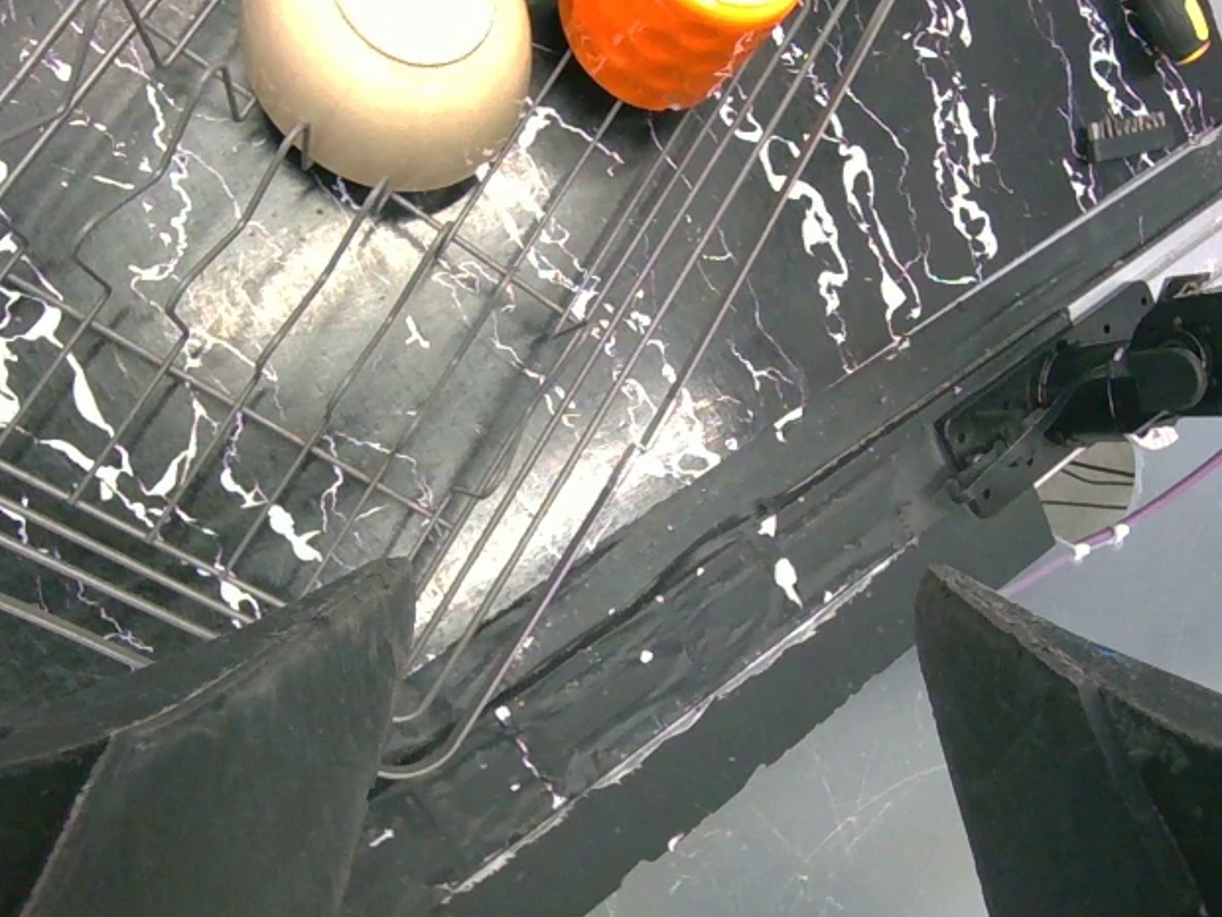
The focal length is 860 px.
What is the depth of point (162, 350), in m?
0.348
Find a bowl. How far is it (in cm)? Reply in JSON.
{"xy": [385, 71], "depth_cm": 30.1}
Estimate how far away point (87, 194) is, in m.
0.334
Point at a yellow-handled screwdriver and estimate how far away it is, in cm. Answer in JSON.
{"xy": [1179, 48], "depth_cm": 55.3}
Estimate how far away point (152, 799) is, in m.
0.075
